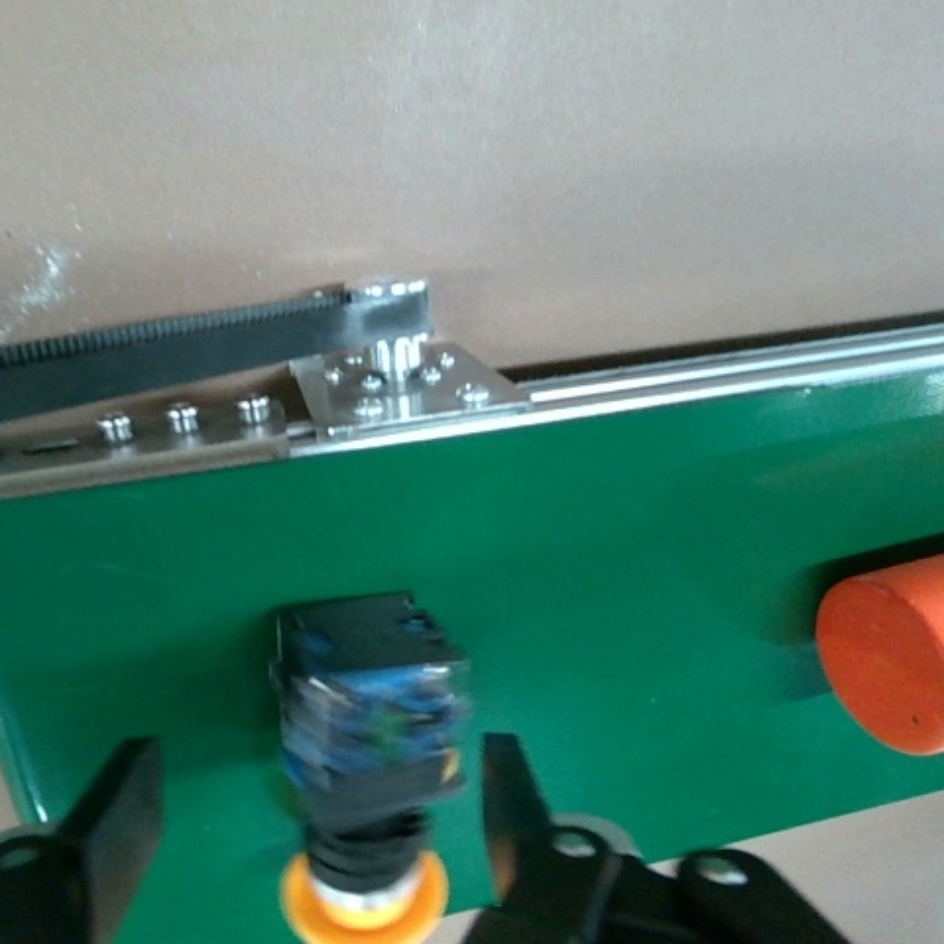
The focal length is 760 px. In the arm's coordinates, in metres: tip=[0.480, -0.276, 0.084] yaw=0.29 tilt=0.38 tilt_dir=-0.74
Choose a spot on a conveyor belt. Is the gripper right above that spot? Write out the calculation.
Conveyor belt: at (622, 571)
Spot straight below the gripper: (322, 768)
Offset right in the picture ~ 0.080 m
Offset up in the picture ~ 0.026 m
Picture right, in the arm's axes = (cos(yaw), sin(yaw)) = (cos(0.29), sin(0.29)) = (0.958, 0.286)
Picture up, in the arm's axes = (-sin(yaw), cos(yaw)) = (-0.286, 0.958)
Move = offset right * picture right + offset up * picture up = 0.080 * (0.958, 0.286) + 0.026 * (-0.286, 0.958) = (0.069, 0.048) m
New position = tip + move = (0.480, -0.276) + (0.069, 0.048) = (0.549, -0.228) m
Length of the move = sqrt(0.069**2 + 0.048**2) = 0.084 m
Lined up (within 0.02 m)? 0.084 >= 0.02, so no
